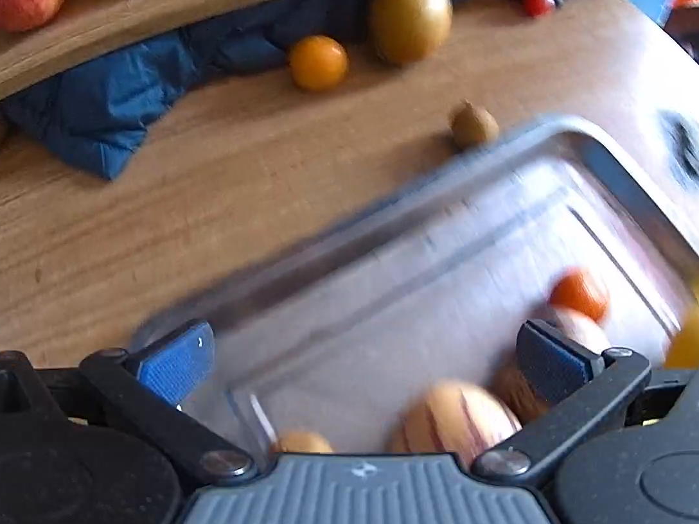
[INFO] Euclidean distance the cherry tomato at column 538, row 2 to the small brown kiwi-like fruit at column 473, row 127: 0.165 meters
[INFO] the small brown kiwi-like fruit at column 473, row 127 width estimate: 0.025 meters
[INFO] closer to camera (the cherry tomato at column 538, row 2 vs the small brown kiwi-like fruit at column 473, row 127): the small brown kiwi-like fruit
